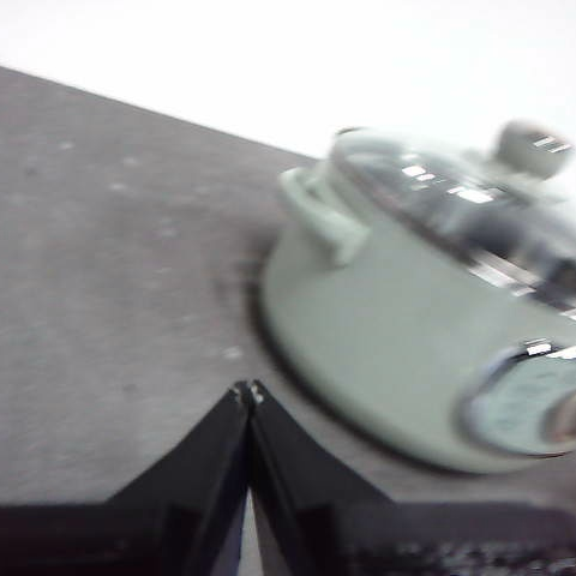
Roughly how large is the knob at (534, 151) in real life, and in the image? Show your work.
Actual span ≈ 4.1 cm
Edges: (501, 136), (562, 165)
Span in the image = √((562 − 501)² + (165 − 136)²) = 68 px
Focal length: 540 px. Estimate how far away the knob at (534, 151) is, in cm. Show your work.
Depth = focal length × actual span / span in the image = 540 × 4.1 / 68 = 32.6 cm
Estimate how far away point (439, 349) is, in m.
0.290
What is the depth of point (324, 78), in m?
0.803
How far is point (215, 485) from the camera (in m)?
0.084
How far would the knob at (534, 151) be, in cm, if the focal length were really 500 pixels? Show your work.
Depth = focal length × actual span / span in the image = 500 × 4.1 / 68 = 30.1 cm
